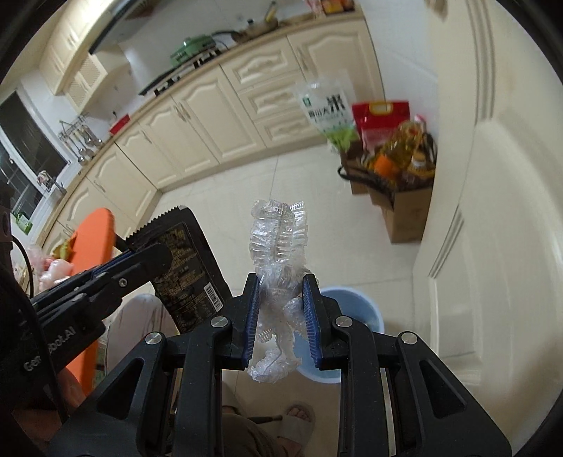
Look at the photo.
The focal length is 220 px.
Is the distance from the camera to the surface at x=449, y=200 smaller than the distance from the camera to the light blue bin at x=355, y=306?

Yes.

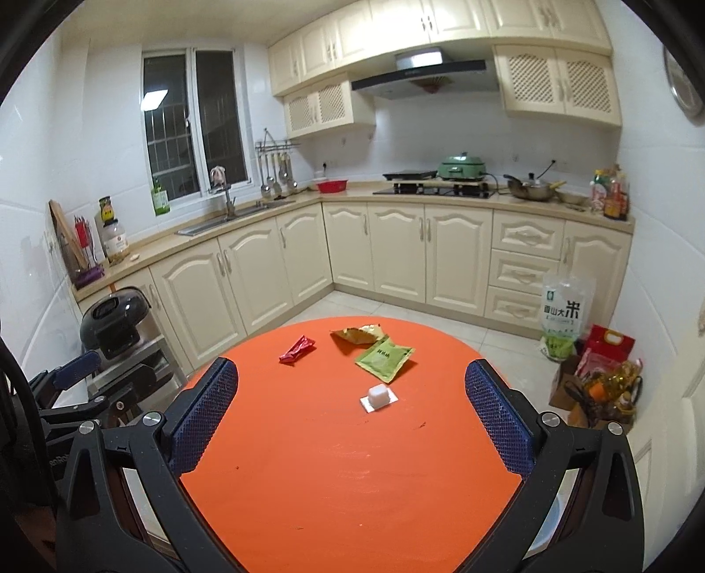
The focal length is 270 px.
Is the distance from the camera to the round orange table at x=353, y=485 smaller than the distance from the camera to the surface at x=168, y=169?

Yes.

